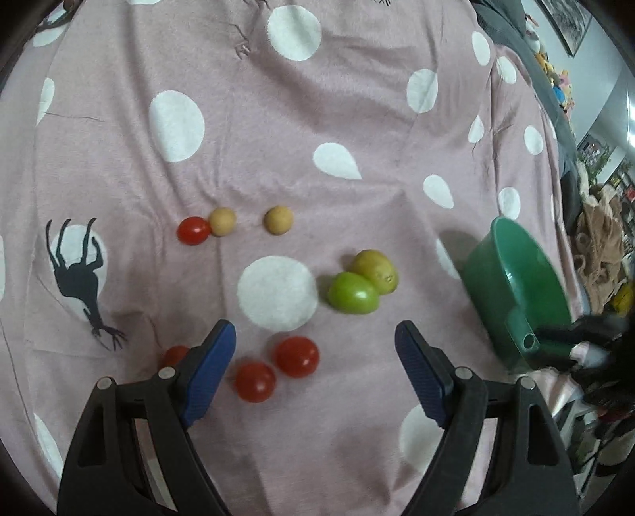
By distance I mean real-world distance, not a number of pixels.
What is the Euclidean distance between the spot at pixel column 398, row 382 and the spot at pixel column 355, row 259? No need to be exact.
Somewhere around 0.12 metres.
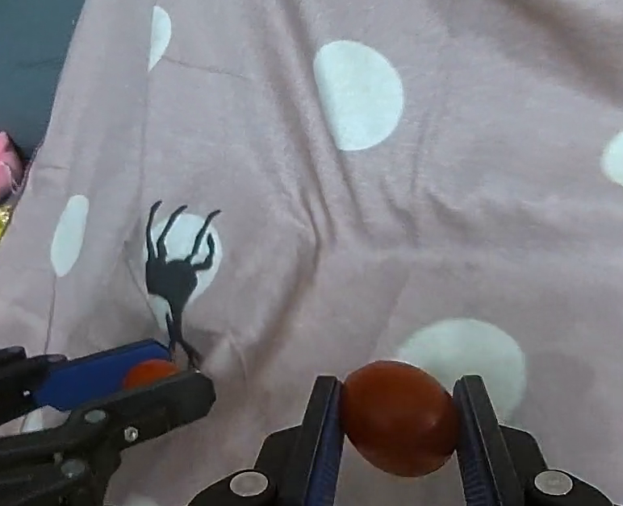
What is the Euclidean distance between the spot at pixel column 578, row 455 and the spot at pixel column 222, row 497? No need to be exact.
Somewhere around 0.17 metres.
